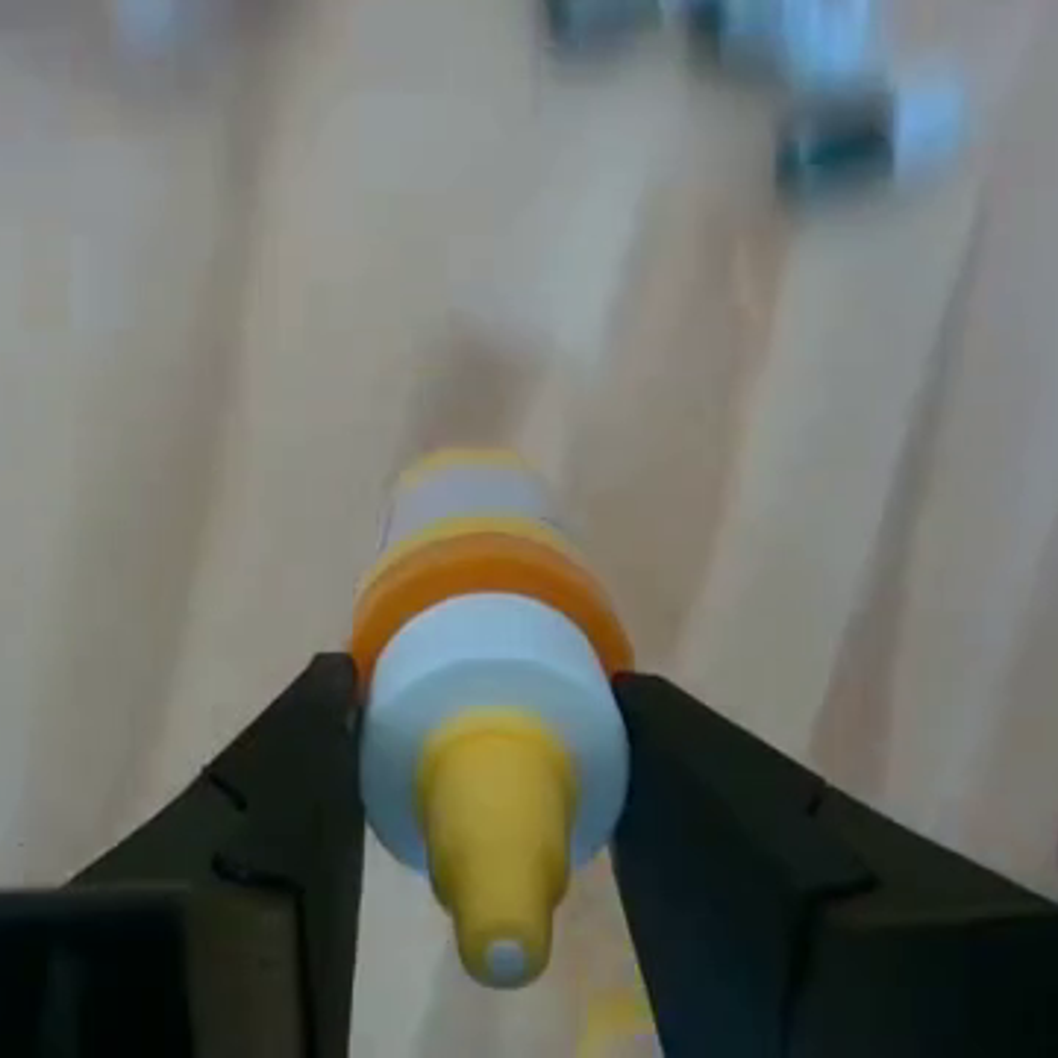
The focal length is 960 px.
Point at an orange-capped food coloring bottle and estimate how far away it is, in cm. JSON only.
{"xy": [489, 642], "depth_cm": 9.2}
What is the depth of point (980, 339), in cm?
25.4
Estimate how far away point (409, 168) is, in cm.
24.6
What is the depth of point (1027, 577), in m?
0.265
